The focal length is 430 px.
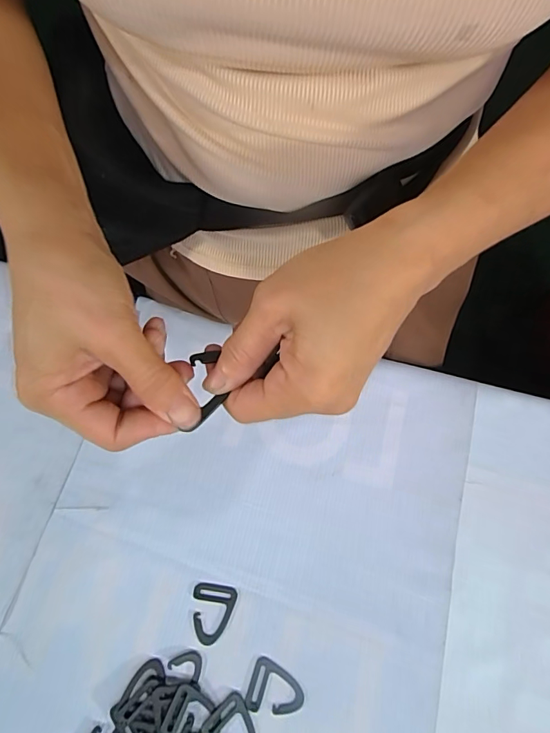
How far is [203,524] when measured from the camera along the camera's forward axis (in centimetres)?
38.5

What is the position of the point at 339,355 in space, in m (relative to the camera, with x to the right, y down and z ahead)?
(0.027, -0.005, 0.181)

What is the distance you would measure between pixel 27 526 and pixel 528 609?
438 mm

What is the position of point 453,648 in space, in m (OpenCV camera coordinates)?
(0.149, 0.236, 0.360)

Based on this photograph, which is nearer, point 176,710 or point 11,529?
point 176,710

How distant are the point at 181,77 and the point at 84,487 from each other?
33.0cm

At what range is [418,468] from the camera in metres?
0.405

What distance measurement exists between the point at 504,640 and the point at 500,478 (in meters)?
0.134

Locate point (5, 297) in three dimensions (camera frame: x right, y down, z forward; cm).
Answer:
(-28.0, -7.1, 44.8)

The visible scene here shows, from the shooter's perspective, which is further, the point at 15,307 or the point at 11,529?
the point at 11,529

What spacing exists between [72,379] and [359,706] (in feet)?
1.138

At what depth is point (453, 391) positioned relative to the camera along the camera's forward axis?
1.400 feet

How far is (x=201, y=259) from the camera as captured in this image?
1.034ft

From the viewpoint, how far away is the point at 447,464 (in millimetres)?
409

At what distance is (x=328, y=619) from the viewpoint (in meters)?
0.367

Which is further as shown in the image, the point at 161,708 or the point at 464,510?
the point at 464,510

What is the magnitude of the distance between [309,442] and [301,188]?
9.49 inches

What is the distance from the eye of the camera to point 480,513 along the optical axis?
39.7 cm

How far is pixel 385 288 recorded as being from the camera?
0.181 meters

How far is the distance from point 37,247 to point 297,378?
123mm

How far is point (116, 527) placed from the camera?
0.380 meters
